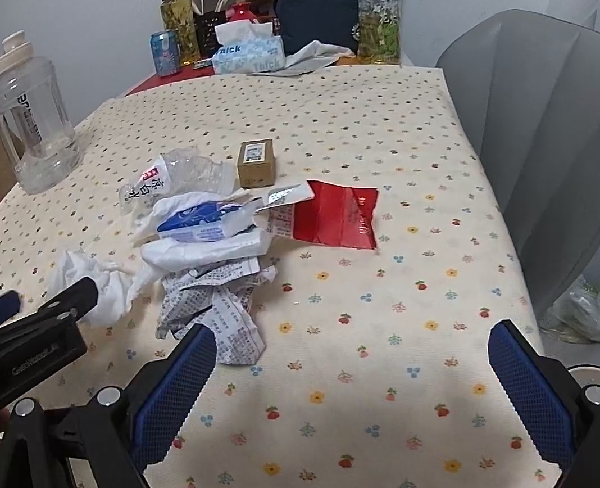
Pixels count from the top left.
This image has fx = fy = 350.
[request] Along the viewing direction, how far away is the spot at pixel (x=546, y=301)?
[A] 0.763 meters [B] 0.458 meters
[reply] B
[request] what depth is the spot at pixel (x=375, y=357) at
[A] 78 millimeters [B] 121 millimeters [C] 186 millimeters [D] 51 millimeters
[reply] C
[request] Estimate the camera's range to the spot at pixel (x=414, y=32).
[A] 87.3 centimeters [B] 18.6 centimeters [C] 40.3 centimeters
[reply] A
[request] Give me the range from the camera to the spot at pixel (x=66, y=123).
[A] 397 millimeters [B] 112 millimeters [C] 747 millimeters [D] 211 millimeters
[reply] A
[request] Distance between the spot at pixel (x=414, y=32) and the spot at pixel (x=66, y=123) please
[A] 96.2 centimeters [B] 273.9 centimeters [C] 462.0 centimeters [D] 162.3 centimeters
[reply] A
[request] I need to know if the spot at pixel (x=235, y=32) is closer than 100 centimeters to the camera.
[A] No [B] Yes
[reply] B
